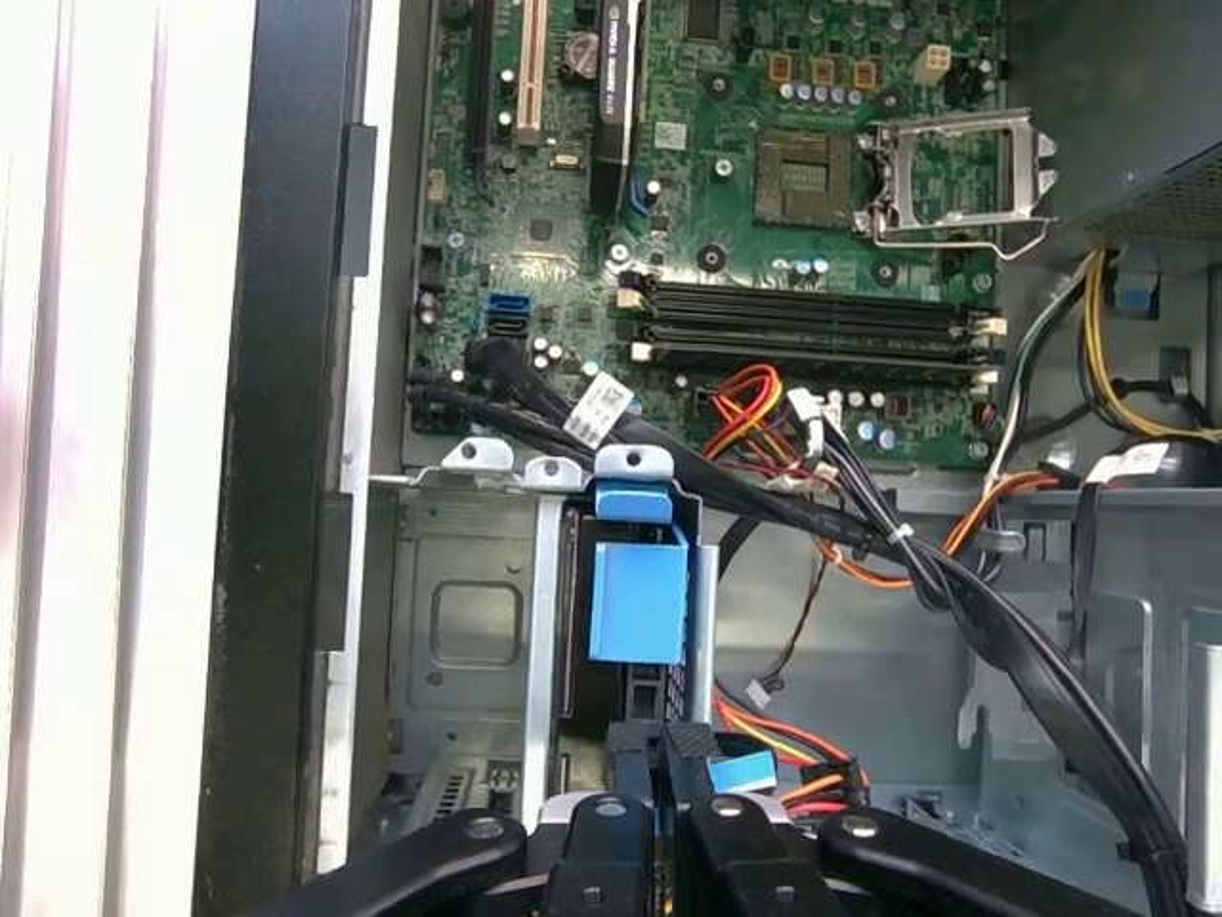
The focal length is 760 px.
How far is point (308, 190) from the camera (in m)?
0.15
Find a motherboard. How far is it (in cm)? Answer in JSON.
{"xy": [655, 172], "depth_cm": 31.5}
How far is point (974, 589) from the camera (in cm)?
24.7
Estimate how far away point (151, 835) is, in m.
0.31
